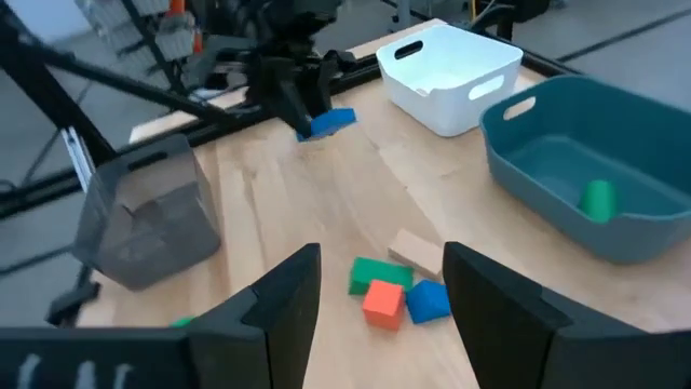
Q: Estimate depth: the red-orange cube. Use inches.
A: 12.0 inches
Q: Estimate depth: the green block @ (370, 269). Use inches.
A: 13.5 inches
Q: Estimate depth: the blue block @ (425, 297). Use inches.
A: 12.1 inches
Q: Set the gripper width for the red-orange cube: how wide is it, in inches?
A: 1.4 inches
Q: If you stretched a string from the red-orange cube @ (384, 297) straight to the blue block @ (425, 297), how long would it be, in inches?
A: 1.4 inches
